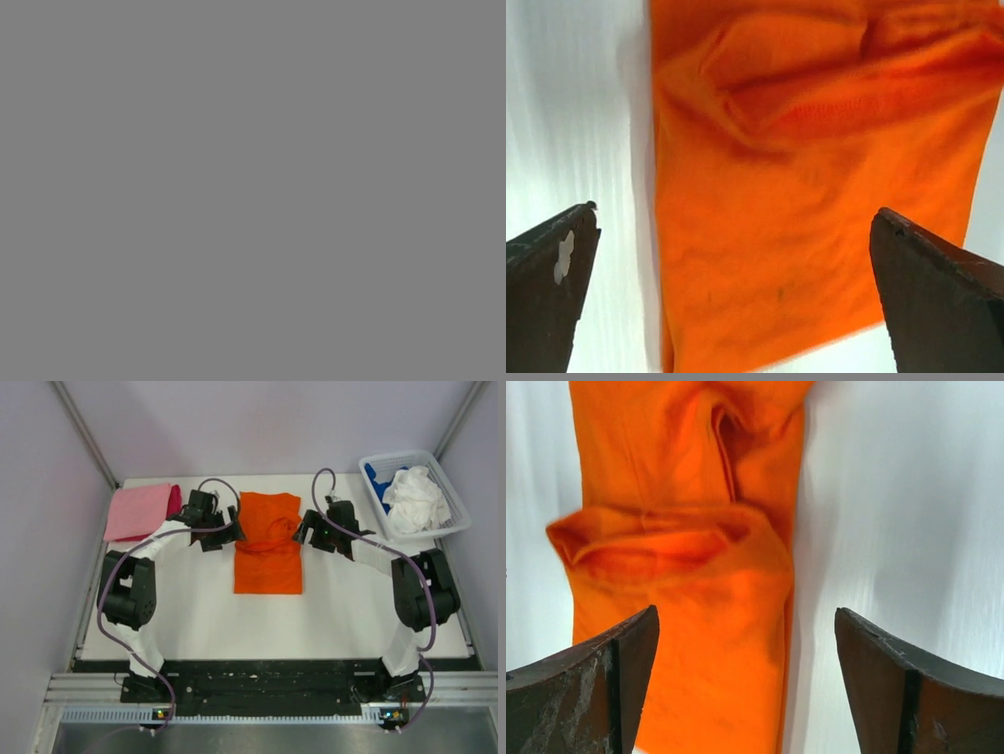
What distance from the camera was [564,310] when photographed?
0.123 meters

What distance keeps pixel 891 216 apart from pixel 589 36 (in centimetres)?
13.1

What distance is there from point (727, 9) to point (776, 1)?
0.024 m

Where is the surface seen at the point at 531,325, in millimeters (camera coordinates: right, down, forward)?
(-49, 31, 103)

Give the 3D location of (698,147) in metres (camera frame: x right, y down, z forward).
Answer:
(-0.026, -0.018, 0.216)

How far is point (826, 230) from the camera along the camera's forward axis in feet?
0.882

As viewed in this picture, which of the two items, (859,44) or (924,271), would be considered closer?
(924,271)

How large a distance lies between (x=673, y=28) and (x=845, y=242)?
0.511 feet

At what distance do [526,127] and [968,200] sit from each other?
274 millimetres

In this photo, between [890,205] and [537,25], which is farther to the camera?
[890,205]

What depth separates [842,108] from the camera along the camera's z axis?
0.767 ft

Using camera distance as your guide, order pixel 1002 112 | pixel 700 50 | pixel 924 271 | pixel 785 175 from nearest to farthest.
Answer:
pixel 924 271 → pixel 700 50 → pixel 785 175 → pixel 1002 112

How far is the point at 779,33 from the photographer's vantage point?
210mm

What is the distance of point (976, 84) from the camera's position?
27.3 cm

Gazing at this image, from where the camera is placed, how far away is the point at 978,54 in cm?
26.1

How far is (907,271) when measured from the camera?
12.0 centimetres

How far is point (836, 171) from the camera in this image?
256mm

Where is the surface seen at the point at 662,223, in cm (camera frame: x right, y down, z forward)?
(-4.4, 1.8, 22.4)

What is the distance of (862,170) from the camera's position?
26.4 centimetres

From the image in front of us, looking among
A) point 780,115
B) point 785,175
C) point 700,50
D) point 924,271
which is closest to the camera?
point 924,271

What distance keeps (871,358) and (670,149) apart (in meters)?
0.244

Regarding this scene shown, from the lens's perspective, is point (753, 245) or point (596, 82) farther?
point (753, 245)
